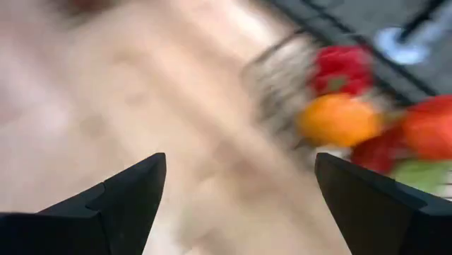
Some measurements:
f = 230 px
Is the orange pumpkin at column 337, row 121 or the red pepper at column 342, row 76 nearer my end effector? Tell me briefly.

The answer is the orange pumpkin.

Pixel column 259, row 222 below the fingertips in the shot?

Yes.

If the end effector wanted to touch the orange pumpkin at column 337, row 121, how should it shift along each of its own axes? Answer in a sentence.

Move the gripper 121 mm to the right, 34 mm down and 159 mm forward.

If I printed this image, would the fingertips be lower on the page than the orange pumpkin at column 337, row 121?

Yes.

